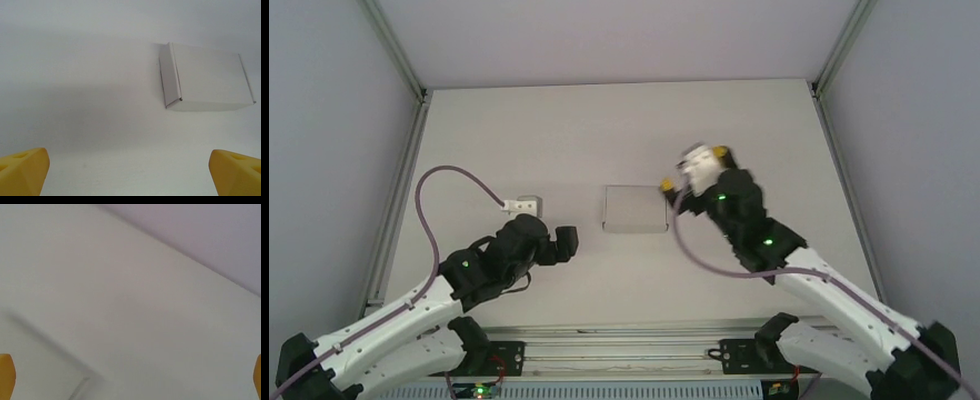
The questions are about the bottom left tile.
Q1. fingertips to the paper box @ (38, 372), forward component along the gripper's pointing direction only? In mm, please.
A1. 150 mm

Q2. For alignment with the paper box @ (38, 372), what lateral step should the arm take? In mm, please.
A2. left by 124 mm

